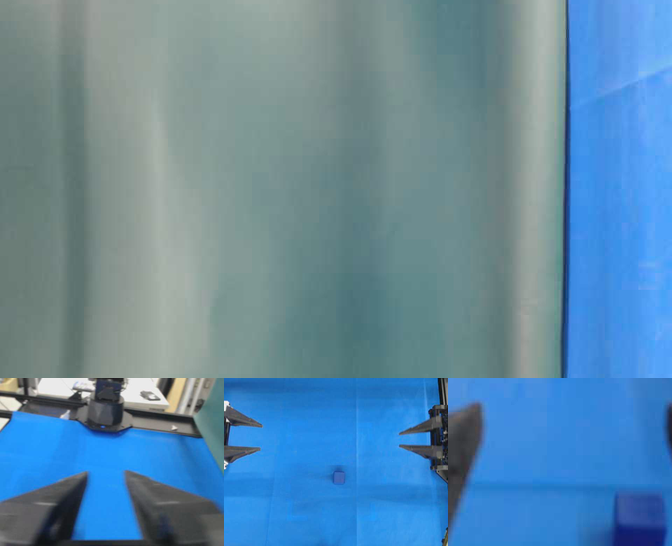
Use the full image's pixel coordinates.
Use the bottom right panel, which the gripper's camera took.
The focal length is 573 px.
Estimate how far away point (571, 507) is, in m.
0.509
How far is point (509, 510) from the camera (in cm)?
50.4
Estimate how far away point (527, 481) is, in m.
0.534
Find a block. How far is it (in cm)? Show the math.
Location: (639, 527)
Opposite edges: (614, 525), (665, 528)
Size in pixels = √((665 − 614)² + (528 − 525)²) = 51 px
Physical size ≈ 3.9 cm
Distance from the camera = focal length × physical size / size in pixels = 573 × 3.9 / 51 = 43.8 cm
